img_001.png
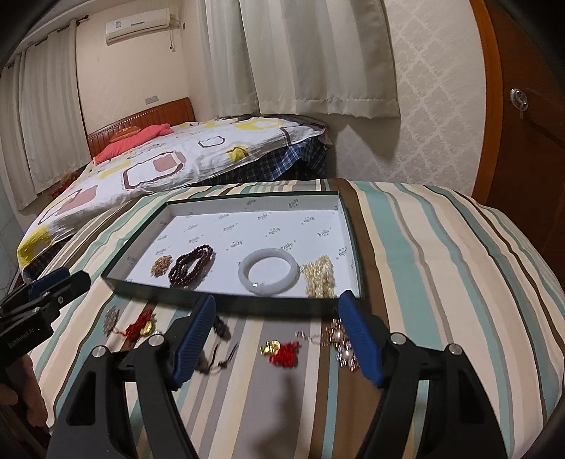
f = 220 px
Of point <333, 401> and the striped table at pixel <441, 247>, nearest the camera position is point <333, 401>.
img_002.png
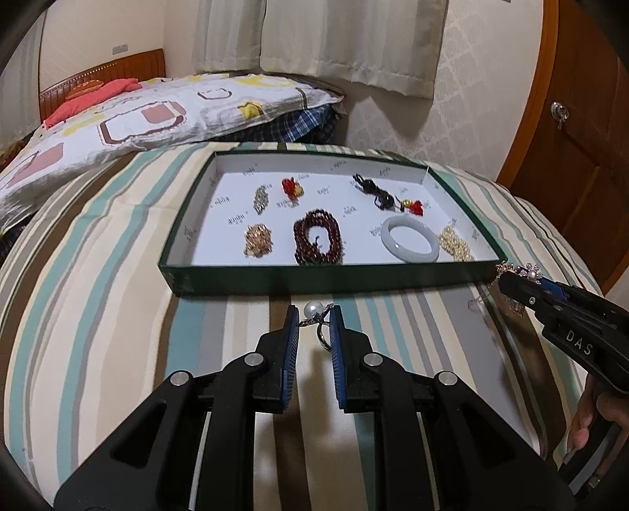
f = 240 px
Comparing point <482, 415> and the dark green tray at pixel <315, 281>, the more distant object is the dark green tray at pixel <315, 281>.
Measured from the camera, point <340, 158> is 32.7 cm away.
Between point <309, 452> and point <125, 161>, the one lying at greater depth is point <125, 161>.
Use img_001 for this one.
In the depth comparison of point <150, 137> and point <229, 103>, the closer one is point <229, 103>.
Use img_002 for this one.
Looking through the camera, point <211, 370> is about 13.5 cm away.
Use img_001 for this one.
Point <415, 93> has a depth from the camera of 50.8 cm.
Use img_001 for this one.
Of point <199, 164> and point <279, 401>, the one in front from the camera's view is point <279, 401>.
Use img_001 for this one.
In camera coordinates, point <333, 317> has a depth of 19.5 cm.
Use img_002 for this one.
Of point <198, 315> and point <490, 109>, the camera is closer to point <198, 315>.
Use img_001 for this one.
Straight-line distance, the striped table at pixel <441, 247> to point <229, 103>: 151.6 cm.
